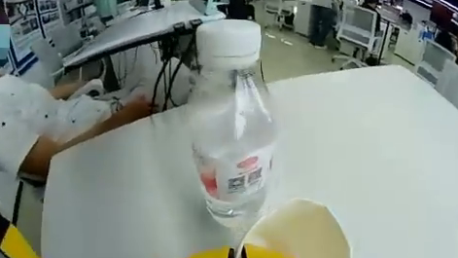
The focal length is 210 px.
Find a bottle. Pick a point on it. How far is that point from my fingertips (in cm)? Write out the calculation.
Where the fingertips would meet: pixel (249, 237), depth ≈ 12.8 cm
Bottle: pixel (231, 121), depth ≈ 10.4 cm
Forward = object depth - fingertip depth = 10.4 - 12.8 = -2.4 cm
Right of the fingertips ≈ -1.1 cm
Down from the fingertips ≈ -7.2 cm
Distance = √(forward² + right² + down²) = √((-2.4)² + (-1.1)² + (-7.2)²) = 7.7 cm
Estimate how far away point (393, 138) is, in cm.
28.6
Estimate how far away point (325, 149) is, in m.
0.269
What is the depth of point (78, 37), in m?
2.545
